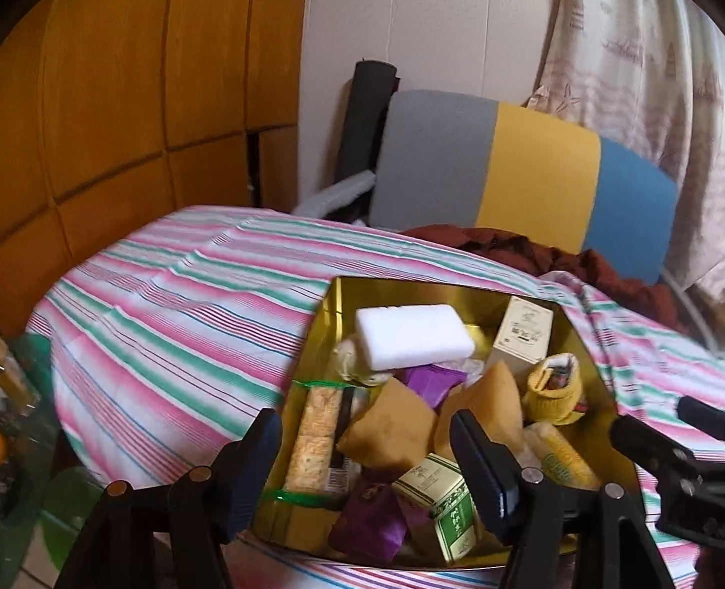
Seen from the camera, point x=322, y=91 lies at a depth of 47 inches.
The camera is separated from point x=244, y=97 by 36 inches.
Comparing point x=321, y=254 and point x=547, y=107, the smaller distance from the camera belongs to point x=321, y=254.
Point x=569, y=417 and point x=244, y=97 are 49 inches apart.
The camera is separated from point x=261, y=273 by 17 inches.
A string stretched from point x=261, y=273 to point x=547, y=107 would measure 46 inches.
